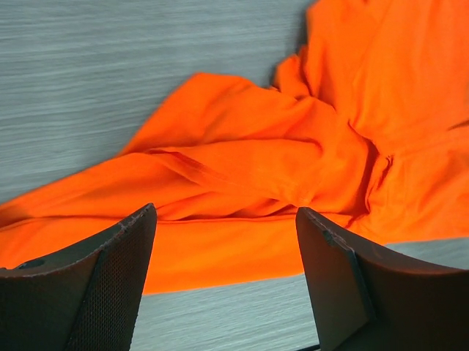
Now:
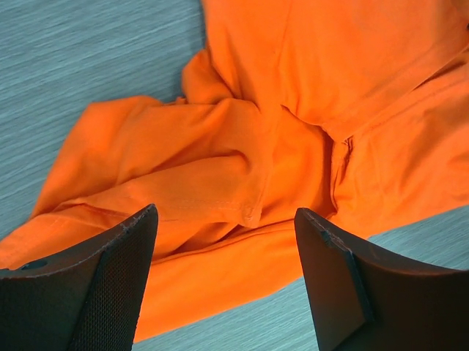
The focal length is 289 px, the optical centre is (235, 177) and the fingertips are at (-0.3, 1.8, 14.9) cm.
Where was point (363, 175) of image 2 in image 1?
[393, 189]
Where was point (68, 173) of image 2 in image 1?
[163, 125]
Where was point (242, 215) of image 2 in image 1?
[298, 196]
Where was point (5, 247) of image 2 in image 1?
[91, 175]
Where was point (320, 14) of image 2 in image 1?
[391, 52]
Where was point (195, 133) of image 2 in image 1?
[282, 117]
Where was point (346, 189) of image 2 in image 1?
[380, 196]
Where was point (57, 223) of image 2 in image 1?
[145, 164]
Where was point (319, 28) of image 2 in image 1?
[388, 63]
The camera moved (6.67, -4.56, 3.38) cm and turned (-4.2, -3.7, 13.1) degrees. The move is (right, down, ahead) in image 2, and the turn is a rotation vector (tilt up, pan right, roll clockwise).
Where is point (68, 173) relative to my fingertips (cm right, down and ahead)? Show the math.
Match in image 1: (163, 125)
Lens distortion: small
With the camera's turn undone = (163, 125) rotated by (4.2, 3.7, -13.1) degrees = (169, 120)
Disparity in x = 169 - 68 = 101 px
Pixels from centre = 169 - 235 = -66 px
Depth = (focal length * move right - pixels from centre * move ahead) / disparity = (289 * 6.67 - (-66) * 3.38) / 101 = (1927.63 - (-223.08)) / 101 = 2150.71 / 101 = 21.3 cm
Right of the camera = (x - centre x) * depth / focal length = (68 - 235) * 21.3 / 289 = -12.3 cm
Down from the camera = (y - centre y) * depth / focal length = (173 - 177) * 21.3 / 289 = -0.3 cm
From the fingertips = (right, down, depth) - fingertips = (-12.3, -0.3, 21.3) - (-0.3, 1.8, 14.9) = (-12.0, -2.1, 6.4) cm
Between the fingers? no
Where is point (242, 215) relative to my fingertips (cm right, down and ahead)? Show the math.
Match in image 1: (298, 196)
Lens distortion: small
With the camera's turn undone = (298, 196) rotated by (4.2, 3.7, -13.1) degrees = (318, 158)
Disparity in x = 318 - 242 = 76 px
Pixels from centre = 318 - 235 = 83 px
Depth = (focal length * move right - pixels from centre * move ahead) / disparity = (289 * 6.67 - 83 * 3.38) / 76 = (1927.63 - 280.54) / 76 = 1647.09 / 76 = 21.7 cm
Right of the camera = (x - centre x) * depth / focal length = (242 - 235) * 21.7 / 289 = 0.5 cm
Down from the camera = (y - centre y) * depth / focal length = (215 - 177) * 21.7 / 289 = 2.9 cm
From the fingertips = (right, down, depth) - fingertips = (0.5, 2.9, 21.7) - (-0.3, 1.8, 14.9) = (0.8, 1.1, 6.8) cm
Between the fingers? no
